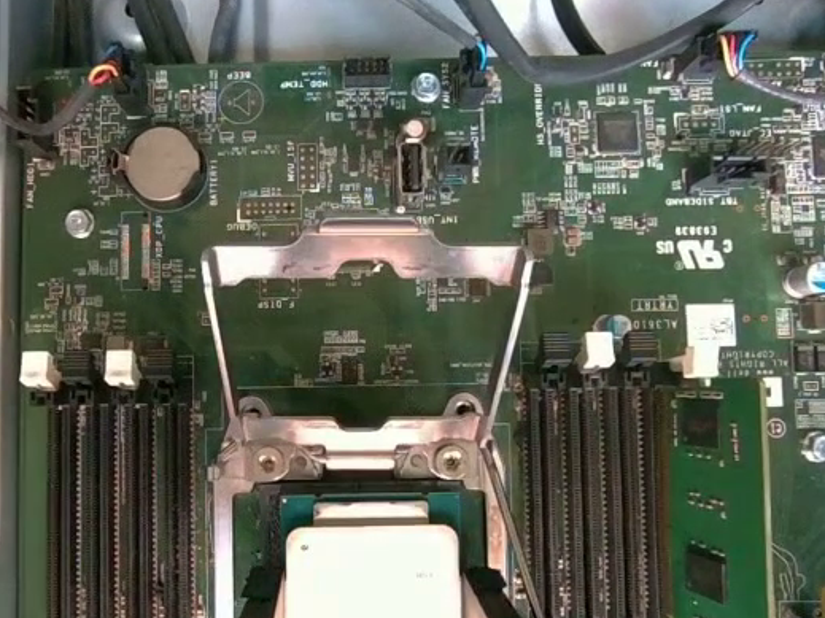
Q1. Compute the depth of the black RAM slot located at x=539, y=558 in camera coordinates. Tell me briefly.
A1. It's roughly 0.162 meters from the lens.

